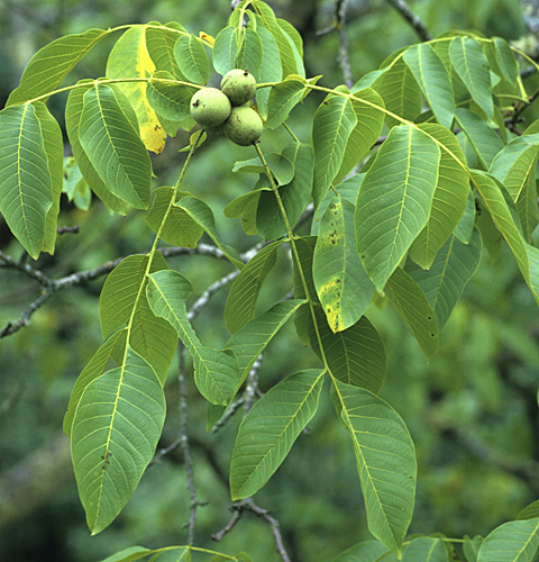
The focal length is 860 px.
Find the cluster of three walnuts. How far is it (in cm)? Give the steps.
Position in the image: (229, 108)
Edges: (215, 88), (255, 142)
Size in pixels = √((255 - 215)² + (142 - 88)²) = 67 px
Actual size ≈ 6.1 cm
Distance = focal length × actual size / size in pixels = 860 × 6.1 / 67 = 78.3 cm
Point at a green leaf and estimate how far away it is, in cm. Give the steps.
Position in the image: (116, 437)
Edges: (93, 534), (136, 354)
Size in pixels = √((136 - 93)² + (534 - 354)²) = 185 px
Actual size ≈ 14.6 cm
Distance = focal length × actual size / size in pixels = 860 × 14.6 / 185 = 67.9 cm
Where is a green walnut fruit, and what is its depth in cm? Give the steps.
Position in the image: (210, 107)
Edges: (191, 98), (228, 116)
Size in pixels = √((228 - 191)² + (116 - 98)²) = 41 px
Actual size ≈ 3.7 cm
Distance = focal length × actual size / size in pixels = 860 × 3.7 / 41 = 77.6 cm
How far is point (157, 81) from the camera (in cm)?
80.0
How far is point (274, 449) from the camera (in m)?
0.730
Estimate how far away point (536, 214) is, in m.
0.896
